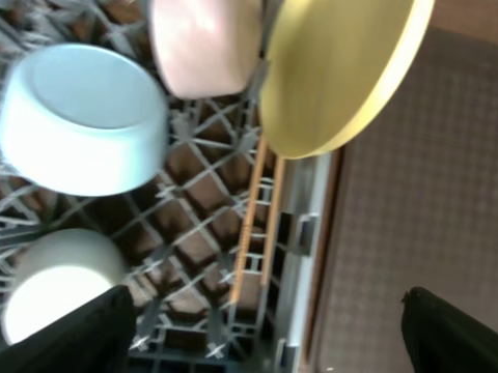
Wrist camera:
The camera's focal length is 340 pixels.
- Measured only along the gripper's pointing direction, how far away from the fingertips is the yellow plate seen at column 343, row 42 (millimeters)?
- Approximately 199 mm.
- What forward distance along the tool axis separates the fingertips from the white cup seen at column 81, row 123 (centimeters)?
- Approximately 13.0 cm.
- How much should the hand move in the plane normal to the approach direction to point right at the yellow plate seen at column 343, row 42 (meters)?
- Right by 0.059 m and up by 0.059 m.
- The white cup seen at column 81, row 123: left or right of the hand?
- Left.
